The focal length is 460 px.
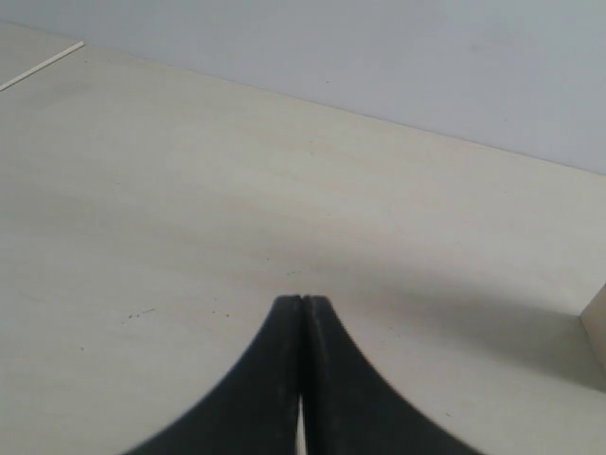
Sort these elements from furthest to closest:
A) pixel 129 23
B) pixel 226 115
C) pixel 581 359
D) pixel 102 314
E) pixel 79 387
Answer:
1. pixel 129 23
2. pixel 226 115
3. pixel 581 359
4. pixel 102 314
5. pixel 79 387

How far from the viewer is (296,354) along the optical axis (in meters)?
0.089

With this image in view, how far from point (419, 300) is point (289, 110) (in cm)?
34.4

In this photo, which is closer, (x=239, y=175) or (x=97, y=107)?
(x=239, y=175)

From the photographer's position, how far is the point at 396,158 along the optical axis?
0.587m

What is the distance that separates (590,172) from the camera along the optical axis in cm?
67.5

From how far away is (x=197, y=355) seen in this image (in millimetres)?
306

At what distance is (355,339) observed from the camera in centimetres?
34.2

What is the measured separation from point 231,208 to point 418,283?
0.183 meters

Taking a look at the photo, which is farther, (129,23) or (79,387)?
(129,23)

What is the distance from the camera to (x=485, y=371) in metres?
0.343

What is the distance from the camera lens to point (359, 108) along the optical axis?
67.3 cm

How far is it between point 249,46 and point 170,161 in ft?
0.794

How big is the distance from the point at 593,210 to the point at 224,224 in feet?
1.501

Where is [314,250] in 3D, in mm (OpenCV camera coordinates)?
(12, 40, 414)

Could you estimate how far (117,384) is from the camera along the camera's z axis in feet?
0.921

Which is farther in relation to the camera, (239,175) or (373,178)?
(373,178)

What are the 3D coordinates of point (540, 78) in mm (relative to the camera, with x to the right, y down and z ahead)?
(309, -165, 610)

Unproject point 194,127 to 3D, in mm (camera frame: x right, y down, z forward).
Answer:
(-125, -92, 546)

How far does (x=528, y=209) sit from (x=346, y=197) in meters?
0.228

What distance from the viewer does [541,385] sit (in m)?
0.343

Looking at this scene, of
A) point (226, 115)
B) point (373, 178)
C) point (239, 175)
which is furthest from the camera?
point (226, 115)

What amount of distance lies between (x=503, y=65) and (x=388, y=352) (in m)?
0.440
